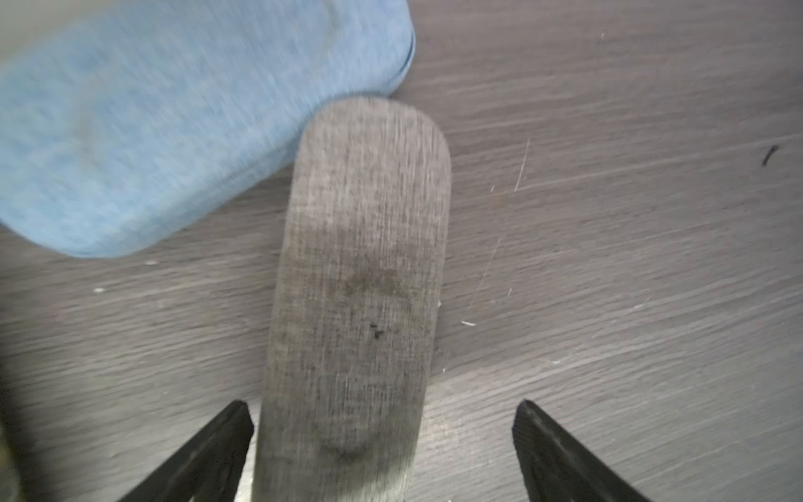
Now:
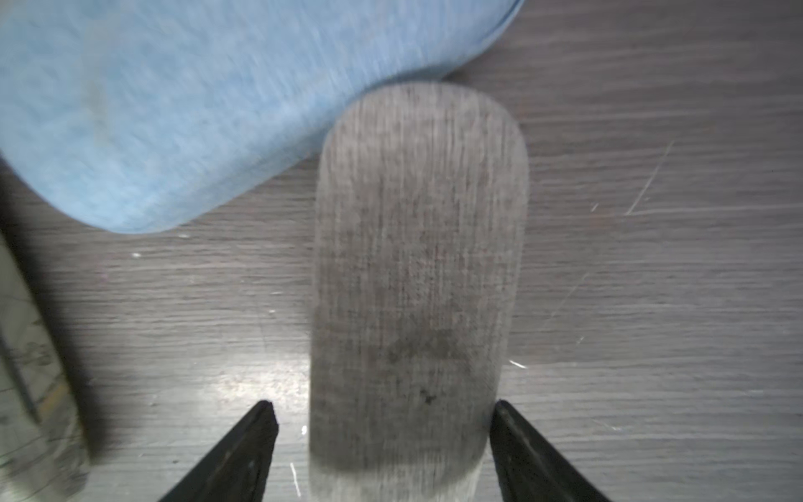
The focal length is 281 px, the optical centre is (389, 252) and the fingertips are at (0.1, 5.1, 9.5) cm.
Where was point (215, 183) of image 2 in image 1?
[189, 197]
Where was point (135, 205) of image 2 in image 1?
[110, 222]
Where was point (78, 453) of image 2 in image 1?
out of view
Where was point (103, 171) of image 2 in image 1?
[82, 192]
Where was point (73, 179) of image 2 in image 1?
[50, 202]
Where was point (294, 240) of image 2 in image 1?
[261, 249]
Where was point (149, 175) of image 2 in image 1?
[128, 192]
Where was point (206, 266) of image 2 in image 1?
[175, 288]
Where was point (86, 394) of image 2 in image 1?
[30, 464]
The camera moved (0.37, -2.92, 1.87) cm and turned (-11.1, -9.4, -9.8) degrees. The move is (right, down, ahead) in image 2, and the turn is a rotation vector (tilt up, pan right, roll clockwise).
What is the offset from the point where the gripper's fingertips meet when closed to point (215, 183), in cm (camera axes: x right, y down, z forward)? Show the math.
In image 1: (189, 197)
Lens distortion: small
Corrected for the turn = (189, 197) rotated by (11.1, 9.4, 9.8) degrees = (257, 117)
Disparity in y = 117 - 183 = -66 px
Pixels from centre = 117 - 252 = -135 px
Depth = (focal length × move down - pixels from centre × move ahead) / disparity = (281 × (-2.92) - (-135) × 1.87) / (-66) = (-820.52 - (-252.45)) / (-66) = -568.07 / (-66) = 8.6 cm
Right of the camera = (x - centre x) × depth / focal length = (215 - 389) × 8.6 / 281 = -5.3 cm
Down from the camera = (y - centre y) × depth / focal length = (183 - 252) × 8.6 / 281 = -2.1 cm
Offset = (right, down, depth) - fingertips = (-5.3, -2.1, 8.6) - (0.1, 5.1, 9.5) = (-5.4, -7.2, -0.9) cm
Would closing now pinch that exact spot? no
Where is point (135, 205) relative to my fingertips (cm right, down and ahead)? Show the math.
In image 1: (110, 222)
Lens distortion: small
Corrected for the turn = (110, 222) rotated by (11.1, 9.4, 9.8) degrees = (190, 133)
Disparity in y = 133 - 205 = -72 px
Pixels from centre = 133 - 252 = -119 px
Depth = (focal length × move down - pixels from centre × move ahead) / disparity = (281 × (-2.92) - (-119) × 1.87) / (-72) = (-820.52 - (-222.53)) / (-72) = -597.99 / (-72) = 8.3 cm
Right of the camera = (x - centre x) × depth / focal length = (135 - 389) × 8.3 / 281 = -7.5 cm
Down from the camera = (y - centre y) × depth / focal length = (205 - 252) × 8.3 / 281 = -1.4 cm
Offset = (right, down, depth) - fingertips = (-7.5, -1.4, 8.3) - (0.1, 5.1, 9.5) = (-7.6, -6.5, -1.2) cm
Would closing now pinch that exact spot? no
